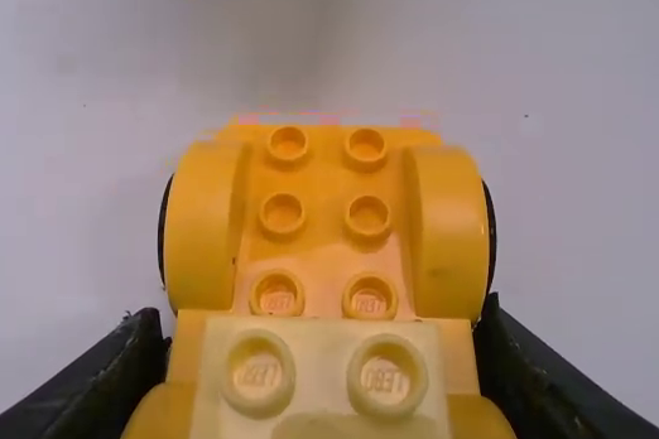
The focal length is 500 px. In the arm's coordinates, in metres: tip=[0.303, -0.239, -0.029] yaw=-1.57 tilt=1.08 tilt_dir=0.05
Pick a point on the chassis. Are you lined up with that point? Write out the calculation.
Chassis: pixel (322, 178)
Going straight down, the gripper lands at: (312, 338)
Error right in the image ≈ 0.003 m
Error up in the image ≈ 0.028 m
Image right, in the arm's axes = (cos(yaw), sin(yaw)) = (cos(-1.57), sin(-1.57)) = (0.001, -1.000)
Image up, in the arm's axes = (-sin(yaw), cos(yaw)) = (1.000, 0.001)
Move = error right × image right + error up × image up = 0.003 × (0.001, -1.000) + 0.028 × (1.000, 0.001) = (0.028, -0.003) m
Goal = tip + move = (0.303, -0.239) + (0.028, -0.003) = (0.331, -0.242) m
Distance to move = √(0.028² + (-0.003)²) = 0.028 m
Lined up (within 0.02 m)? 0.028 ≥ 0.02, so no
